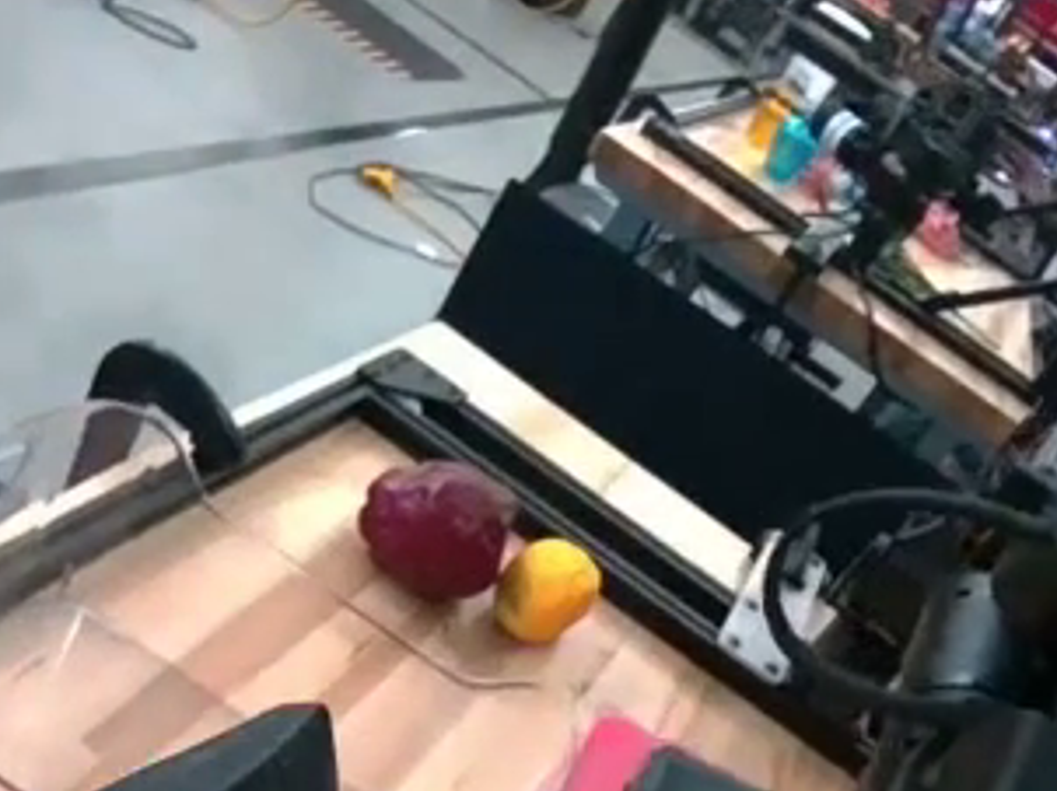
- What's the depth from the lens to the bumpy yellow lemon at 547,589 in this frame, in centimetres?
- approximately 65.3 centimetres
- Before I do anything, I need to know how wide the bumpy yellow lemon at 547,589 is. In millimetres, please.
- approximately 65 millimetres
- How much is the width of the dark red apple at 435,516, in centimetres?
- approximately 8.0 centimetres
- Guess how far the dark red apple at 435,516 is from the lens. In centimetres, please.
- approximately 62.9 centimetres
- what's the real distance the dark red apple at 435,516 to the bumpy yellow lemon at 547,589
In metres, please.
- approximately 0.076 metres
